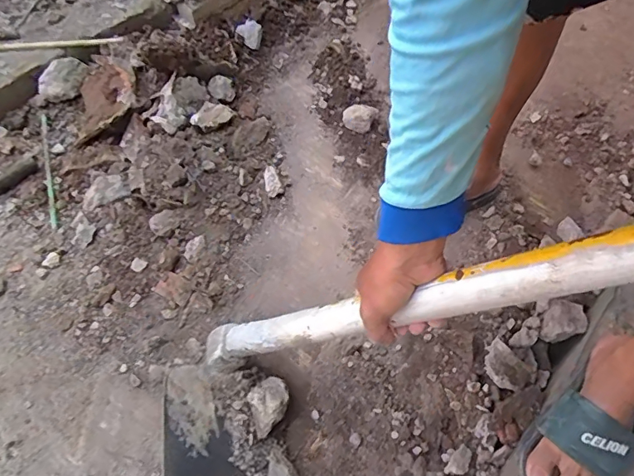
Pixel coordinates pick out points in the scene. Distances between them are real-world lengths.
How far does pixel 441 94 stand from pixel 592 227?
719 millimetres

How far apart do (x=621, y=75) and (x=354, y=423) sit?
1.082 m

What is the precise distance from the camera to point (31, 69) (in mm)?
1010

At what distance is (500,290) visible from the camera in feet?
1.221

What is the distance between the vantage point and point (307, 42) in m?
1.181

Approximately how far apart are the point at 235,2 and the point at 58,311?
85.1cm

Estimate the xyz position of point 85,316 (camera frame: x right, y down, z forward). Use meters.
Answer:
(-0.372, 0.127, 0.782)

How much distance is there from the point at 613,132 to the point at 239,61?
2.816 feet

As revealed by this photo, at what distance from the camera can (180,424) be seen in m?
0.607

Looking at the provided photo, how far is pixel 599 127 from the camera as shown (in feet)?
3.184

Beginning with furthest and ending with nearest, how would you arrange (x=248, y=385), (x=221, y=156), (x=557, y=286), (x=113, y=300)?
(x=221, y=156) > (x=113, y=300) > (x=248, y=385) > (x=557, y=286)

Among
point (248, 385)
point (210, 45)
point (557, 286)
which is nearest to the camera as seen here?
point (557, 286)

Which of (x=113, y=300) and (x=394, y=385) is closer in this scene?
(x=394, y=385)

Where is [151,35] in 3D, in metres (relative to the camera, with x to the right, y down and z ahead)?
(-0.388, -0.479, 1.127)

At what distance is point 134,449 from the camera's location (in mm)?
688

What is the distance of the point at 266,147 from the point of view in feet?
3.193

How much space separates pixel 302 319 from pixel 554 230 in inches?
22.48

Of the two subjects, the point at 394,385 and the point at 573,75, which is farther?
the point at 573,75

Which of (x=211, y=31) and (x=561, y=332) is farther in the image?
(x=211, y=31)

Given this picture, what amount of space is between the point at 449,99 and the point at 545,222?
650 mm

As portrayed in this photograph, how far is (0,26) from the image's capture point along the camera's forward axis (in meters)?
1.108

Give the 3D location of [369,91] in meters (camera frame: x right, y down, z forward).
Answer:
(0.122, -0.337, 1.055)

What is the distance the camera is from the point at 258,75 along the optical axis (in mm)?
1095
